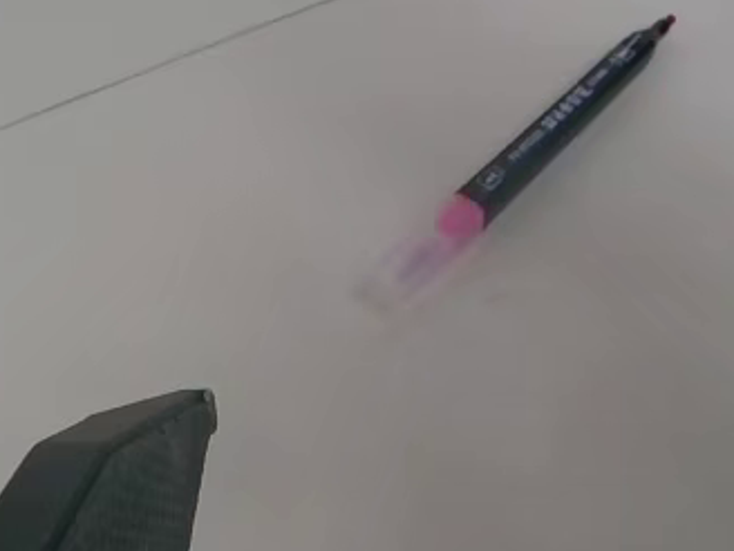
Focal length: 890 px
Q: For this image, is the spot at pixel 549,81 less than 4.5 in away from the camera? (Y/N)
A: N
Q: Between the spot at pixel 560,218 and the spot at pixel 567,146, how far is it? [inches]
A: 1.0 in
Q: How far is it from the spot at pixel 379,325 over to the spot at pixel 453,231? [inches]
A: 1.2 in
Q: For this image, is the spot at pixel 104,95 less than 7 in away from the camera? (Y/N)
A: N
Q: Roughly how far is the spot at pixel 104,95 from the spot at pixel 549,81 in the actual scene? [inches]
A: 5.5 in
